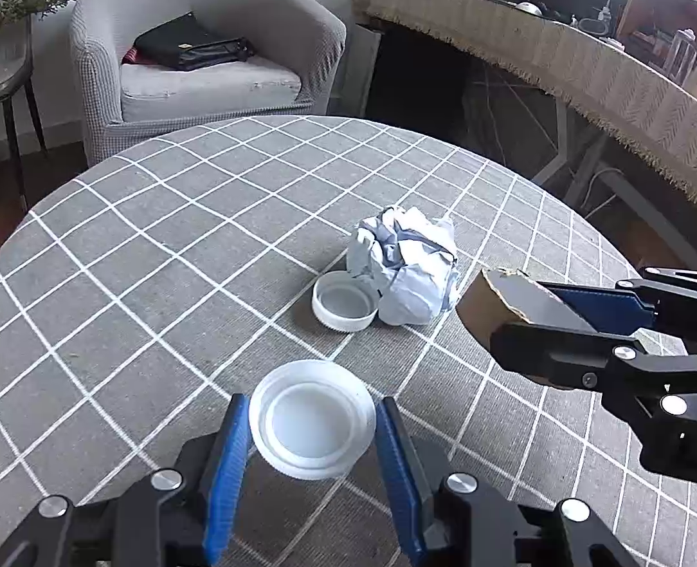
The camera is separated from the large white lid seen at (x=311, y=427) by 11.5 centimeters.
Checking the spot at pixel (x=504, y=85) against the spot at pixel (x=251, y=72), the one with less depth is the spot at pixel (x=251, y=72).
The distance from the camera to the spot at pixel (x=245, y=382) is 15.0 centimeters.
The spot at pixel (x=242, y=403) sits 11.0 centimeters from the camera.
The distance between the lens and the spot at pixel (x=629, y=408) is 8.8 centimeters.
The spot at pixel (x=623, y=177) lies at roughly 87.9 centimeters from the camera.
